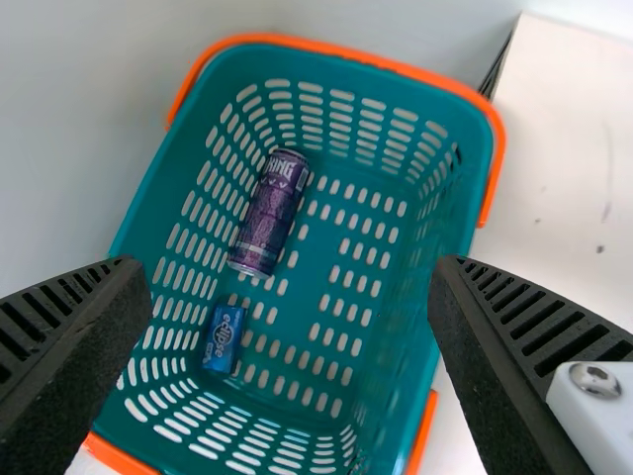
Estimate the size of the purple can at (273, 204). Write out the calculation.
Physical size: about 15.7 cm
Opposite edges: (246, 273), (295, 151)
Size in the image = sqrt((295 - 246)^2 + (273 - 151)^2) = 131 px
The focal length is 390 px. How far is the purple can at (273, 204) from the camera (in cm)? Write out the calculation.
Depth = focal length * physical size / size in the image = 390 * 15.7 / 131 = 46.7 cm
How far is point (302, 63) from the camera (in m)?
0.364
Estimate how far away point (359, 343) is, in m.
0.463
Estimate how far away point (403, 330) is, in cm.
33.6
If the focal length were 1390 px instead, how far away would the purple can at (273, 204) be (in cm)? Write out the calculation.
Depth = focal length * physical size / size in the image = 1390 * 15.7 / 131 = 166.6 cm
